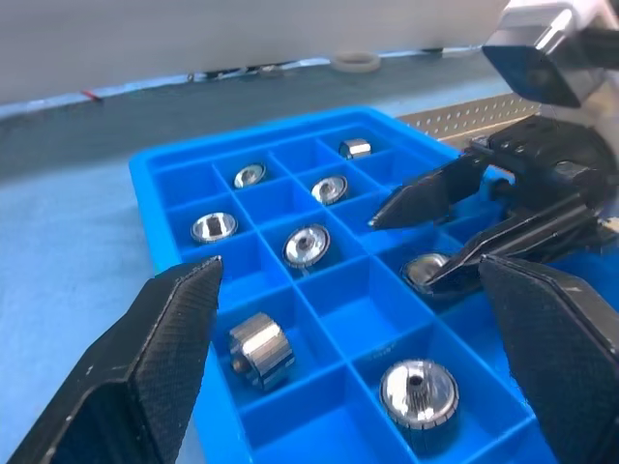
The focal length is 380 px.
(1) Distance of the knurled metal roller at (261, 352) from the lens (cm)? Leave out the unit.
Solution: 18.3
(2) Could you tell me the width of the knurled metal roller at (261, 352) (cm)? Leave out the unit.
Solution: 3.1
